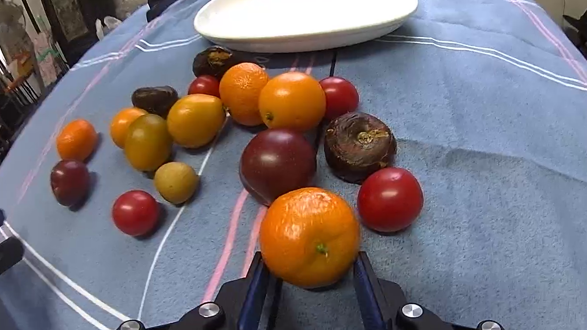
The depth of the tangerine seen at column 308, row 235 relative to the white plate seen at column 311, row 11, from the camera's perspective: closer.
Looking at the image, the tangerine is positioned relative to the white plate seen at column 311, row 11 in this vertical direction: down.
